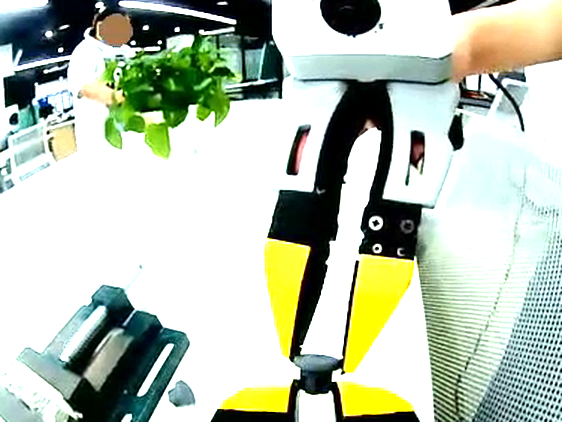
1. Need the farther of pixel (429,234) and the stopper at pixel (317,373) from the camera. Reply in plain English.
It's pixel (429,234).
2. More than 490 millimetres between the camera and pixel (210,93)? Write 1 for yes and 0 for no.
1
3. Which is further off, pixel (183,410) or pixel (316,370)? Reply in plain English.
That's pixel (183,410).
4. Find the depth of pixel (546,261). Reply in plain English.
Roughly 169 millimetres from the viewpoint.
